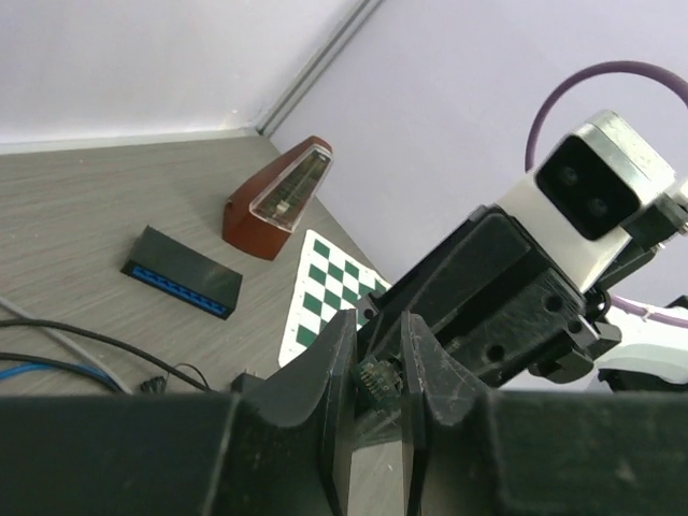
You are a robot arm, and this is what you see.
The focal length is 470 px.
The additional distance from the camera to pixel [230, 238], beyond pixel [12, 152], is 14.8 centimetres.
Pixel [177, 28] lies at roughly 62.4 centimetres from the camera.
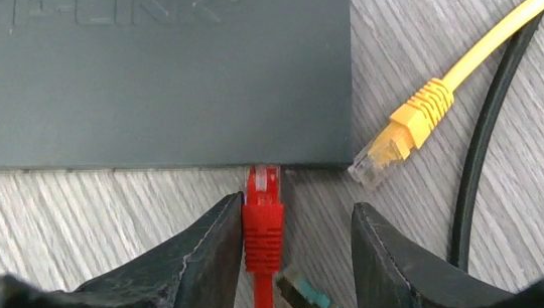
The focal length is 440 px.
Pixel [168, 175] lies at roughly 15.8 centimetres from the camera.
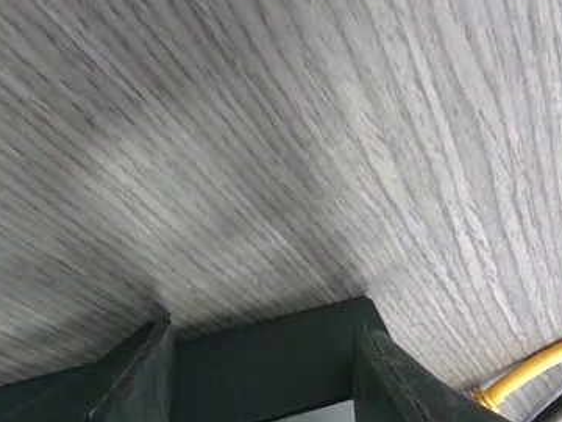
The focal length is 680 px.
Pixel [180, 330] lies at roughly 15.2 centimetres from the camera.
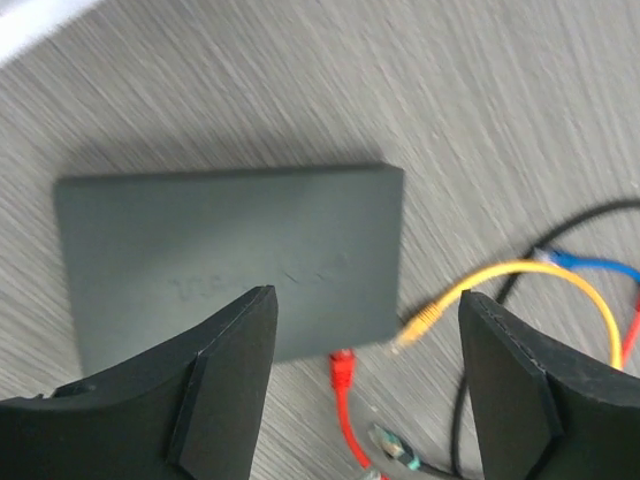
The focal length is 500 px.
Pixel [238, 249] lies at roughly 23.7 centimetres from the camera.
